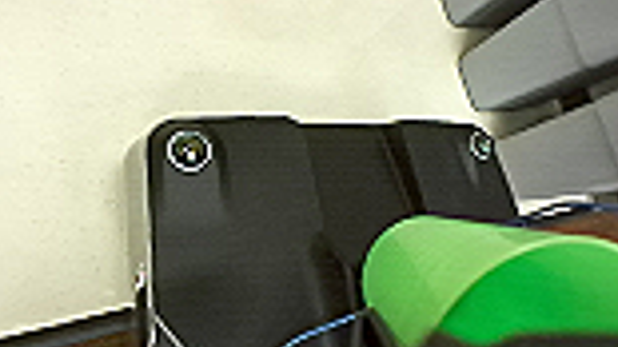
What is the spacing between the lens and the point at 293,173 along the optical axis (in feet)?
1.714

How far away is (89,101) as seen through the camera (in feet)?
2.354

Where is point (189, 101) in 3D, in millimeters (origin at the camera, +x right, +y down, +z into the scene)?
(-272, -164, 831)

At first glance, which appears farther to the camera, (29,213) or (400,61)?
(400,61)

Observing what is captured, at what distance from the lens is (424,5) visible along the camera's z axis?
106.8 centimetres

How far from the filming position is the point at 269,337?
1.408 feet

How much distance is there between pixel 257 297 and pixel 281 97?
1.600ft

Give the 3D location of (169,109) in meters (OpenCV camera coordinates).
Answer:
(-0.303, -0.139, 0.793)

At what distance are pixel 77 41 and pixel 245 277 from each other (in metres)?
0.627

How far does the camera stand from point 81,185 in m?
0.683

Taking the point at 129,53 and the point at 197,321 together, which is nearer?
the point at 197,321

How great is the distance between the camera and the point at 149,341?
404mm

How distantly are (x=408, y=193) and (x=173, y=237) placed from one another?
386 millimetres

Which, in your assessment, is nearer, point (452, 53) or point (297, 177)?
point (297, 177)

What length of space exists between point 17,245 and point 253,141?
46.1 centimetres

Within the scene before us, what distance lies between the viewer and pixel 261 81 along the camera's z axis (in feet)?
2.728

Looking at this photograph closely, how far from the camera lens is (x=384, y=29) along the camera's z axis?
39.97 inches

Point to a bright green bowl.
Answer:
[504,285]
